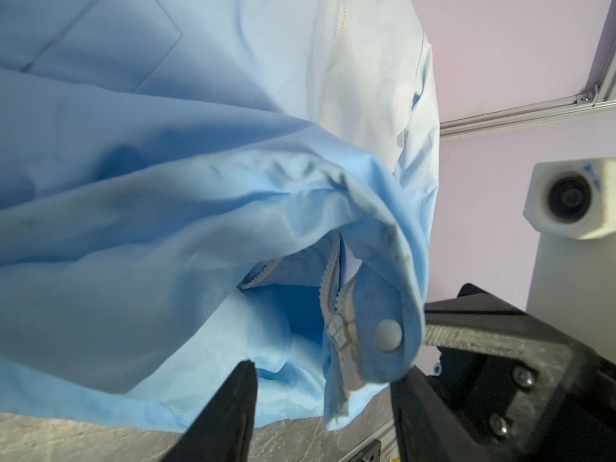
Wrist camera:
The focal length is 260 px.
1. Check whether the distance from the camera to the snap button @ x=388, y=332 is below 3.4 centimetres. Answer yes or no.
no
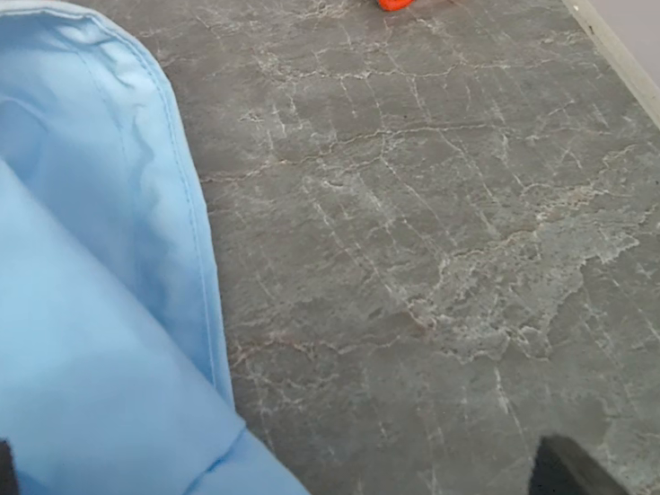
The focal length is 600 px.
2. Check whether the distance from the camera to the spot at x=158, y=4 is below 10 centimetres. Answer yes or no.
no
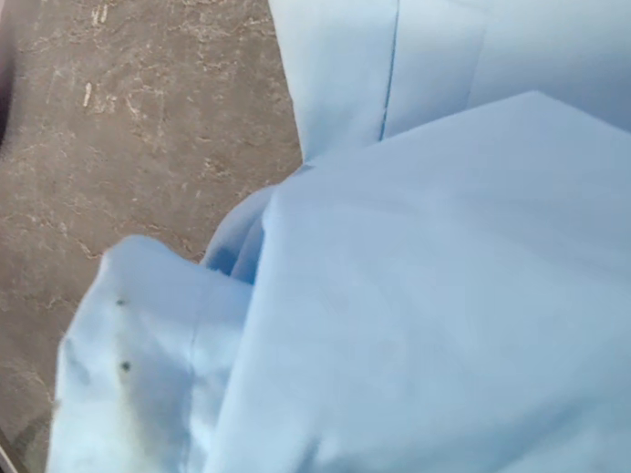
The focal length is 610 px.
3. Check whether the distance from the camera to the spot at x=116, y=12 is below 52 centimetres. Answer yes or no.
yes
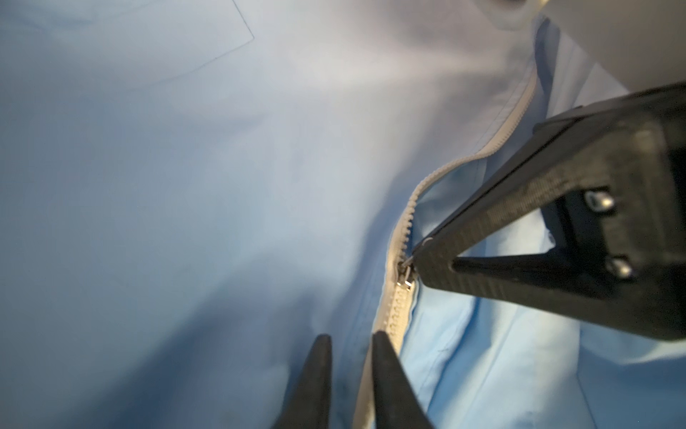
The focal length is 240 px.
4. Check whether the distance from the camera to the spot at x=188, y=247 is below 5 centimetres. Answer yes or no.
no
